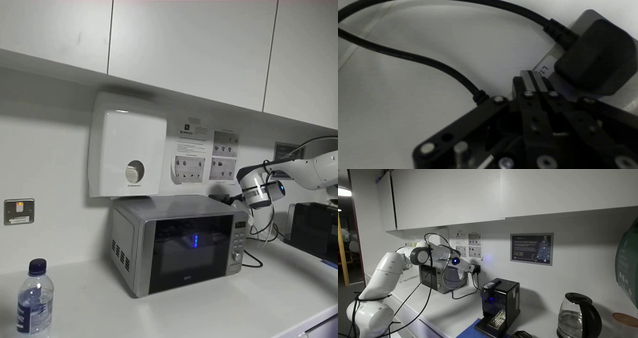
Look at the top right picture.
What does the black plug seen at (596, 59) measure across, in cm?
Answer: 4.9 cm
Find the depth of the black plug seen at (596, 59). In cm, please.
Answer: 13.9 cm
